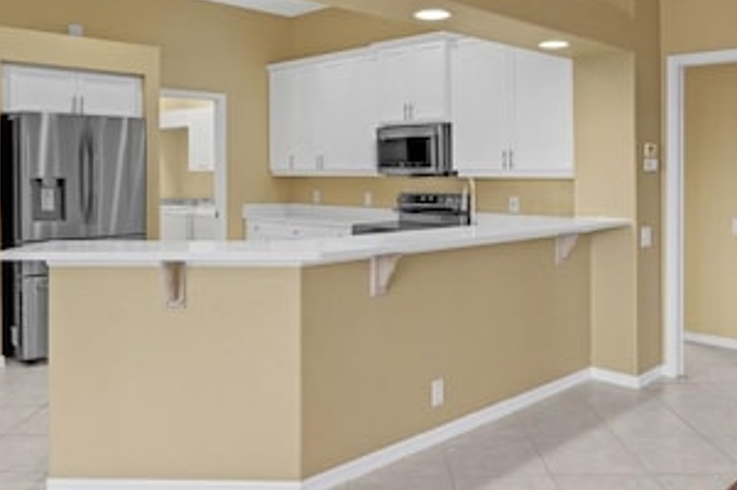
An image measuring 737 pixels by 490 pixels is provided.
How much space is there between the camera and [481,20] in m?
3.82

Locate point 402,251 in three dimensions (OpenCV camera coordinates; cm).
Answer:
(13, 2, 341)

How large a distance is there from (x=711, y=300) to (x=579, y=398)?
2108 mm

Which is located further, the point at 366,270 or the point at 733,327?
the point at 733,327

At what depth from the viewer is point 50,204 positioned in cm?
489

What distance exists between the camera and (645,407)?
15.4ft

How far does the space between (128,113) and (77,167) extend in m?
0.73

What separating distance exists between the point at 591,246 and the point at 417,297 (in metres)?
1.95

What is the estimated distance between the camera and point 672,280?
539 cm

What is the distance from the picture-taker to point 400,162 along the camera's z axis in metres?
5.99

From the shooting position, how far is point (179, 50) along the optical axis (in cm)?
645

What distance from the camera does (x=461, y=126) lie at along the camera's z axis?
578 cm

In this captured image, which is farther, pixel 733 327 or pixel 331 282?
pixel 733 327

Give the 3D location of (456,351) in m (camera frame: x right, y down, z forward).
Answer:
(0.42, 0.54, 4.01)

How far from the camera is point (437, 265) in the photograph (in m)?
3.81

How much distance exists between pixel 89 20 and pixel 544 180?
376cm

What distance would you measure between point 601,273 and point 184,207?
173 inches

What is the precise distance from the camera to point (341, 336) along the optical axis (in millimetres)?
3304

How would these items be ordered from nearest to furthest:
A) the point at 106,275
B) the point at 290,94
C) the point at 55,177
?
the point at 106,275
the point at 55,177
the point at 290,94

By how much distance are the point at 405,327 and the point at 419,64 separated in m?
2.98

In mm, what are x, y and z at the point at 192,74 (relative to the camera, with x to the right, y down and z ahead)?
(-1600, -1547, 6555)

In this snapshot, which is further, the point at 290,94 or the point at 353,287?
the point at 290,94

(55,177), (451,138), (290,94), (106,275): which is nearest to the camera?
(106,275)
